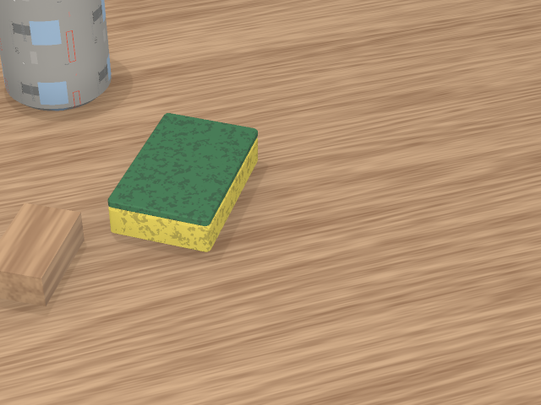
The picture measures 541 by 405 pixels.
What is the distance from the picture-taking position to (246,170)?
0.837 meters

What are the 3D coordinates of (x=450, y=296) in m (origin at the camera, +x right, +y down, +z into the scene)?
(0.116, 0.061, 0.754)

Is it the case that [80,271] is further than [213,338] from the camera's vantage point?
Yes

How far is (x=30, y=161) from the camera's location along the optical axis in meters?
0.865

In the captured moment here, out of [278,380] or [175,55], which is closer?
[278,380]

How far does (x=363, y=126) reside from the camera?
0.904 meters

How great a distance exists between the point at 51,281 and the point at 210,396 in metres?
0.138

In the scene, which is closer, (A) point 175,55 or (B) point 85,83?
(B) point 85,83

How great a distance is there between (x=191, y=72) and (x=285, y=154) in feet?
0.455

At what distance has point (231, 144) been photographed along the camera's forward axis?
833 millimetres

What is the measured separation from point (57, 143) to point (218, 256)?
0.181 meters

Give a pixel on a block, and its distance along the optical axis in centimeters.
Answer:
(38, 252), 74.7 centimeters

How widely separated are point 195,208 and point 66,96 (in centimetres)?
19.0

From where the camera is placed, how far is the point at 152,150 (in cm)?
82.7

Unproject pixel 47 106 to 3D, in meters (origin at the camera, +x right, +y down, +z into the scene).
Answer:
(-0.174, -0.075, 0.908)

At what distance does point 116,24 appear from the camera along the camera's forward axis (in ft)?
3.361

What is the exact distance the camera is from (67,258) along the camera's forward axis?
30.23 inches

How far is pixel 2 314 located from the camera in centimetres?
73.8
